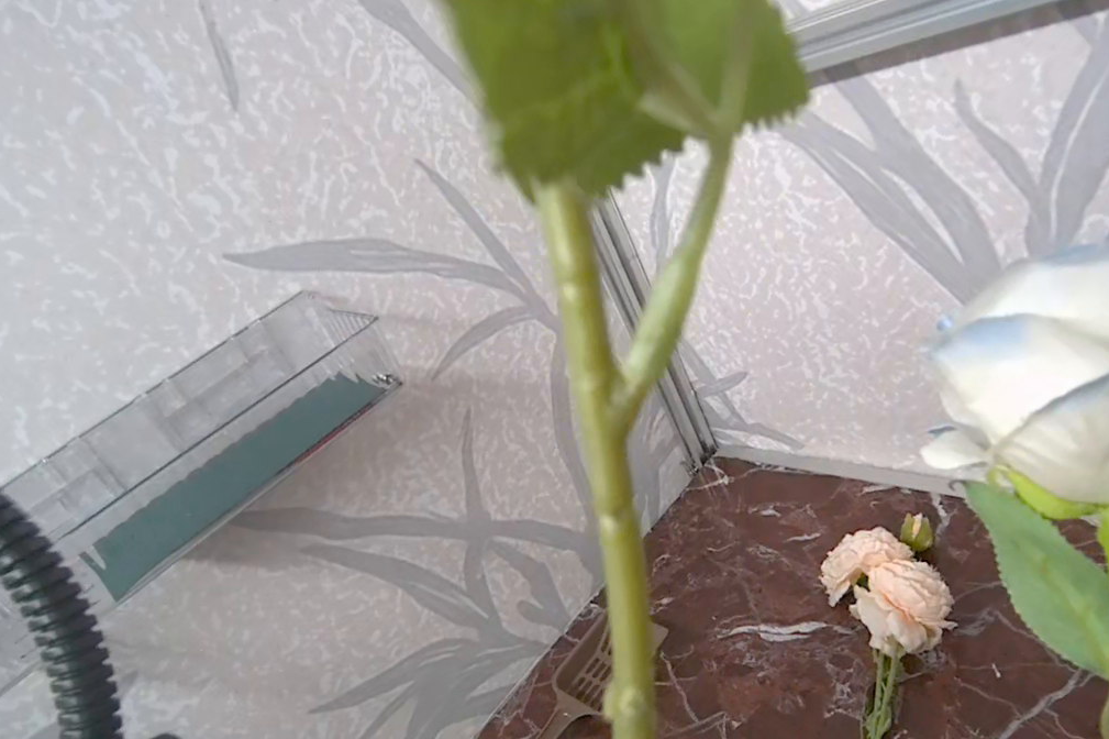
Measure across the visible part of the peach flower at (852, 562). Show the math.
Real size ≈ 6.9 cm
Edge pixels: (821, 581), (895, 537)
Size in the image = √((895 − 821)² + (581 − 537)²) = 86 px
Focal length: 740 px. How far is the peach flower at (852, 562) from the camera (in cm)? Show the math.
Distance = focal length × real size ÷ size in the image = 740 × 6.9 ÷ 86 = 59.4 cm
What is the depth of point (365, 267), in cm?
66.5
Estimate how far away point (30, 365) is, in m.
0.521
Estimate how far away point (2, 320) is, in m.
0.507
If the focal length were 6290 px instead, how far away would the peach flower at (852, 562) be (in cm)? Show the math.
Distance = focal length × real size ÷ size in the image = 6290 × 6.9 ÷ 86 = 504.7 cm
